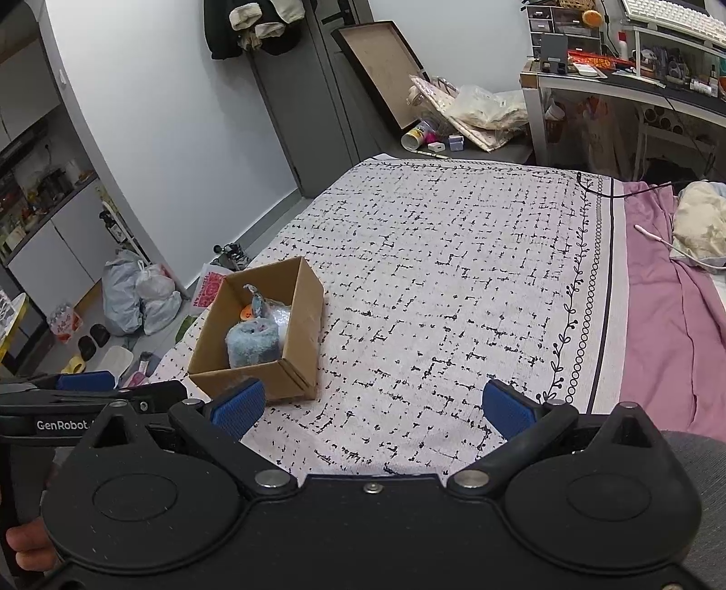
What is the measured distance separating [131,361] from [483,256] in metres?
1.540

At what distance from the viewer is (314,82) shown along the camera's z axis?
52.33 inches

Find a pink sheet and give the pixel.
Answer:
(666,317)

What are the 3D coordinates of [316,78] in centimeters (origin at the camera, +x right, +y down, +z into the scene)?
(-25.9, -101.9, 130.7)

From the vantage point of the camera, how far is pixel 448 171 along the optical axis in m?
0.748

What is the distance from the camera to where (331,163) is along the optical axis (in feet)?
5.458

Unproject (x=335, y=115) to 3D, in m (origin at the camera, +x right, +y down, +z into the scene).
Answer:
(-0.178, -0.874, 1.427)

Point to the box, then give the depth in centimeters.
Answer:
(299, 317), 43.1 centimeters

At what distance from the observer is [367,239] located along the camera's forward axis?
636 millimetres

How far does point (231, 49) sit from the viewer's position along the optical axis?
1138 mm

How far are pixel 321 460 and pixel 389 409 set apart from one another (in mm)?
99

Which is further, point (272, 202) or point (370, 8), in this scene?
point (272, 202)

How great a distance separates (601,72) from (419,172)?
0.532 meters

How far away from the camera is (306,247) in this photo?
68.0 cm

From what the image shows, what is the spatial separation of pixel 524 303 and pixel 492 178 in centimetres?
37.3

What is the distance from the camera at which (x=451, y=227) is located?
0.591m

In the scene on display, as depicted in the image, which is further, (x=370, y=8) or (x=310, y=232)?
(x=370, y=8)

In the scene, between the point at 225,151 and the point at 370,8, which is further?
the point at 225,151

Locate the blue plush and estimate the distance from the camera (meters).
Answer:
(252, 340), 0.414 meters

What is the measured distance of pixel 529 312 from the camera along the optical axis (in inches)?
16.20
